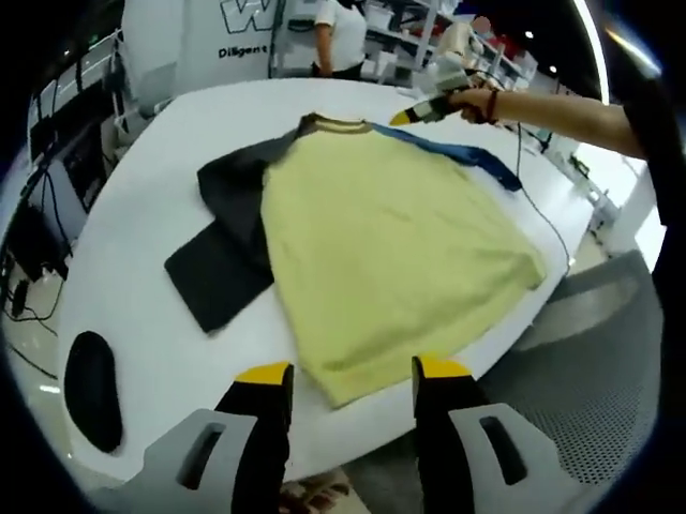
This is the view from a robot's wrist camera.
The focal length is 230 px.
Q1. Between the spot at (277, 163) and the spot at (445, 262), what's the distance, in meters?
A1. 0.227 m

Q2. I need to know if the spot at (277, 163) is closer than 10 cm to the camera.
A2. no

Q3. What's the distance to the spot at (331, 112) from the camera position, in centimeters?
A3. 45.7 cm

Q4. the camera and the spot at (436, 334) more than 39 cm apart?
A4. no

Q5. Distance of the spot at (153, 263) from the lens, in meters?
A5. 0.157 m

